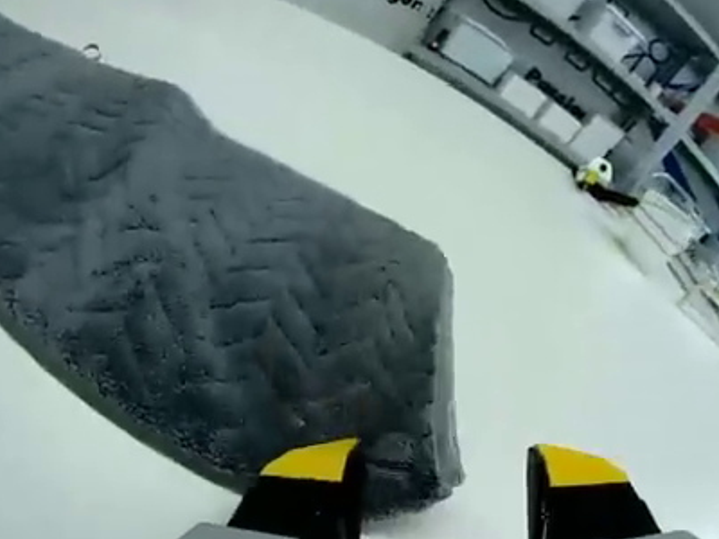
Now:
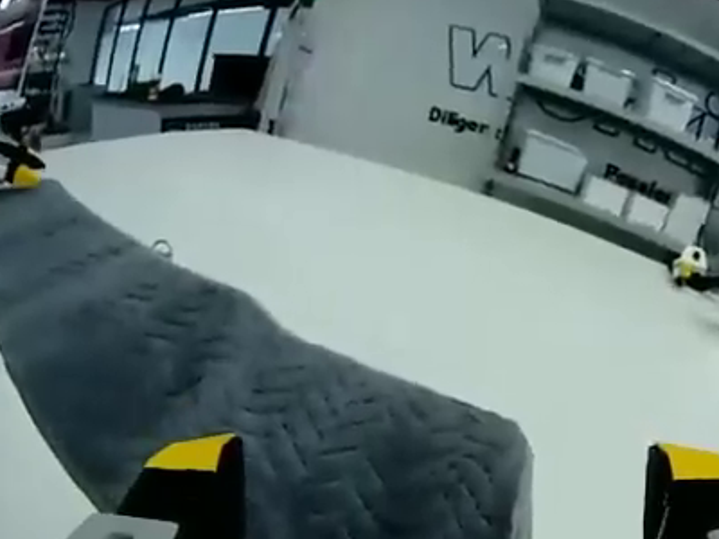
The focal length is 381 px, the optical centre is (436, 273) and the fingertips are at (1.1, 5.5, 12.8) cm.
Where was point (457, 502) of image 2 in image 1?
[389, 308]
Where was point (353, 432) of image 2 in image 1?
[284, 228]
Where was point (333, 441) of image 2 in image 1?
[264, 232]
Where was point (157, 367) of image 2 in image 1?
[80, 154]
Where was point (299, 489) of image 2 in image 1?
[225, 276]
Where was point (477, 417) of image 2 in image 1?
[402, 235]
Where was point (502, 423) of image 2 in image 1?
[424, 242]
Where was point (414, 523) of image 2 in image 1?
[346, 324]
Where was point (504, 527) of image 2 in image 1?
[427, 339]
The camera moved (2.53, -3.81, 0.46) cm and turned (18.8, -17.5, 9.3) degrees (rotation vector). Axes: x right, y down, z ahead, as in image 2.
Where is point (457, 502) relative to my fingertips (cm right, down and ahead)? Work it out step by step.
In image 1: (389, 308)
Lens distortion: too large to triangulate
Depth by eye ≈ 15.4 cm
Right of the camera ≈ 1.0 cm
Down from the camera ≈ 10.6 cm
Offset = (right, down, depth) - fingertips = (1.0, 10.6, 15.4) - (1.1, 5.5, 12.8) = (-0.1, 5.1, 2.6) cm
Between the fingers? no
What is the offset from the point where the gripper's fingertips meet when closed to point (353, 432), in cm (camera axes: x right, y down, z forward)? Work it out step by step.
In image 1: (284, 228)
Lens distortion: too large to triangulate
Depth by eye ≈ 18.3 cm
Right of the camera ≈ -4.3 cm
Down from the camera ≈ 8.3 cm
Offset = (right, down, depth) - fingertips = (-4.3, 8.3, 18.3) - (1.1, 5.5, 12.8) = (-5.4, 2.8, 5.5) cm
Between the fingers? no
